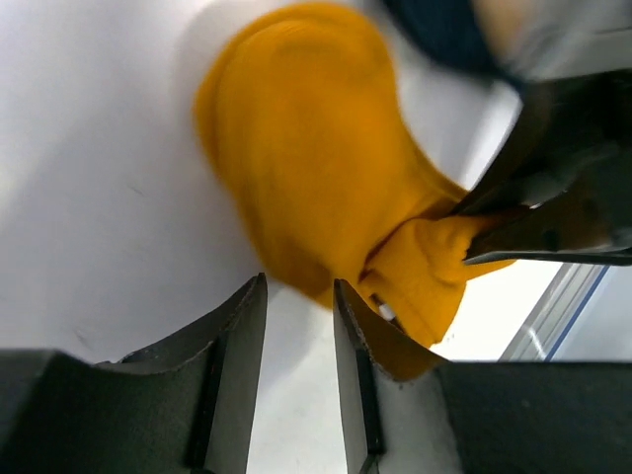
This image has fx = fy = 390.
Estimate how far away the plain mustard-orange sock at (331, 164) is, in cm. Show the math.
True span ≈ 14.9 cm
Edges: (246, 28), (440, 339)
Span in the image = √((440 - 246)² + (339 - 28)²) = 367 px
Depth = focal length · true span / span in the image = 390 · 14.9 / 367 = 15.8 cm
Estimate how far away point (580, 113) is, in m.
0.108
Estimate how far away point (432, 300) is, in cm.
17.4
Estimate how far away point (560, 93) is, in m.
0.098
